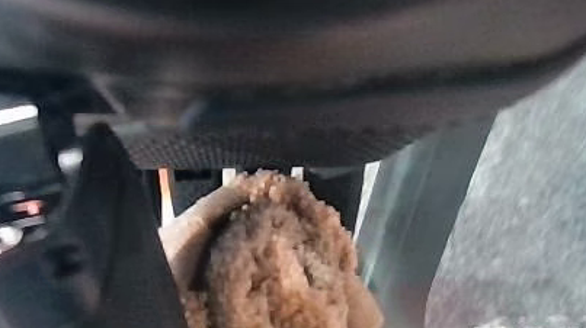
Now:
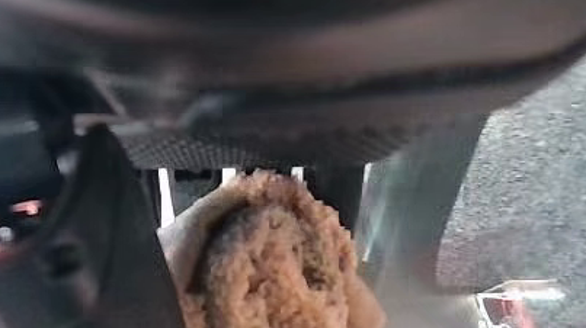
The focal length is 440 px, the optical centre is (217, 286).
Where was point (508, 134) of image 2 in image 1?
[492, 192]
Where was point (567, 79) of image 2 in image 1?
[547, 142]
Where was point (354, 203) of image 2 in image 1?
on the gripper
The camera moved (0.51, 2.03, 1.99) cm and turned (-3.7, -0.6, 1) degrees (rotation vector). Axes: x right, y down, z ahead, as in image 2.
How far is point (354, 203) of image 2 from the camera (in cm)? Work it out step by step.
Match in image 1: it moves with the camera, so can't triangulate
Depth ≈ 11.4 cm
